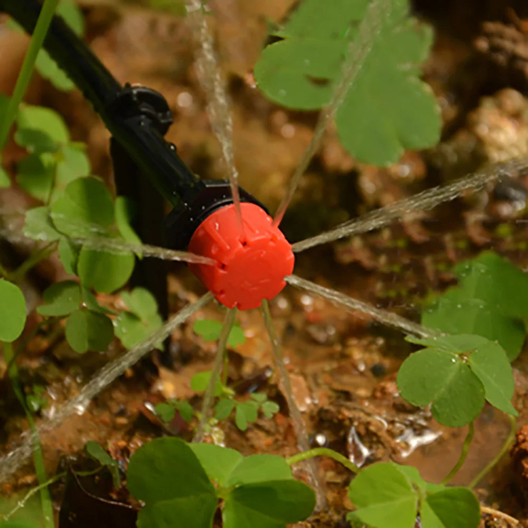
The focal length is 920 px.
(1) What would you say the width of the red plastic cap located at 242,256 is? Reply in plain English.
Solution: The red plastic cap located at 242,256 is approximately 14 mm in width.
